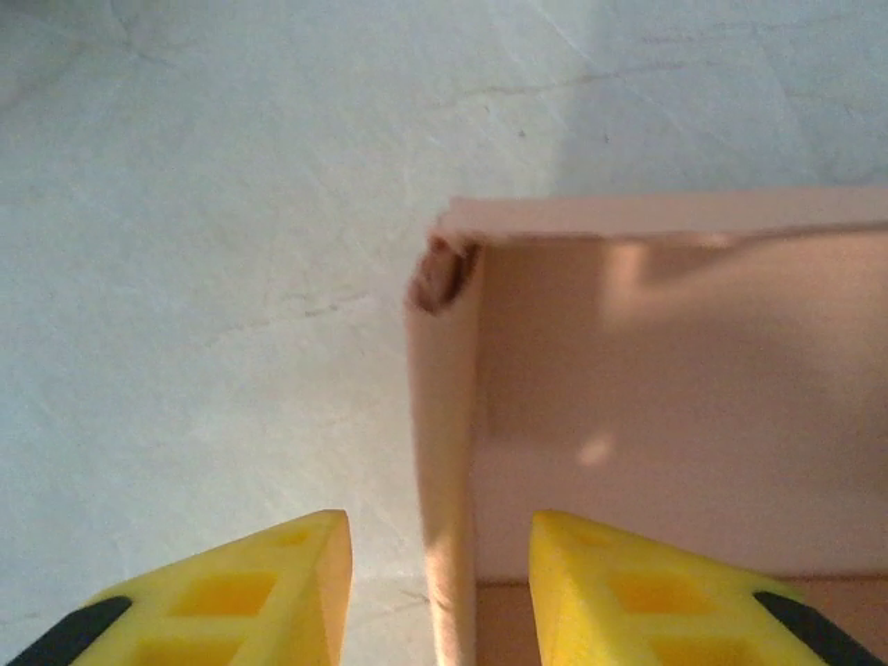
Operator: Give the lateral move that would center the gripper on the paper box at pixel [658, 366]. Give it in inches.
Robot: 2.2 in to the right
Operator: In the direction the fingers point, how far is the paper box ahead of the jaws (inches)?
Robot: 2.0 in
